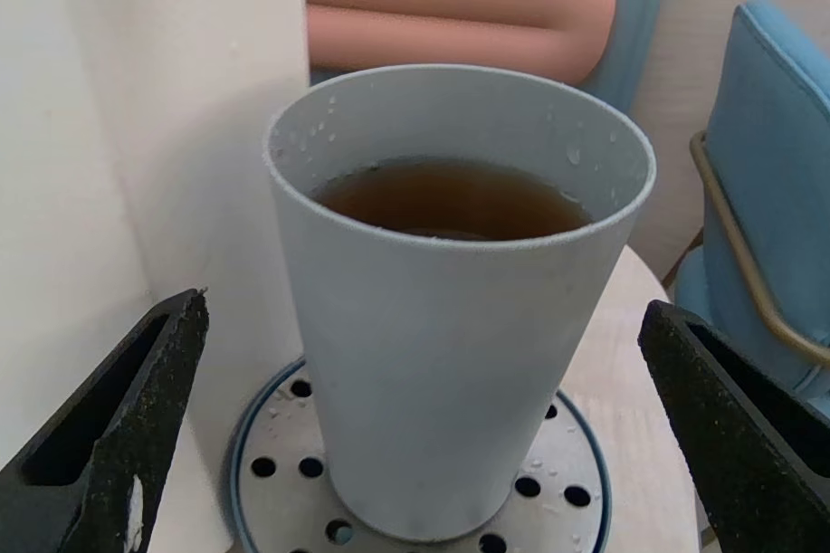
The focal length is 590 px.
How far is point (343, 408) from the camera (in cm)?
14.2
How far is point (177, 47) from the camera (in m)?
0.12
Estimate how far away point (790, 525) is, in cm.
7.7
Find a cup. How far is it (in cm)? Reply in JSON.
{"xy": [444, 319], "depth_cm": 10.6}
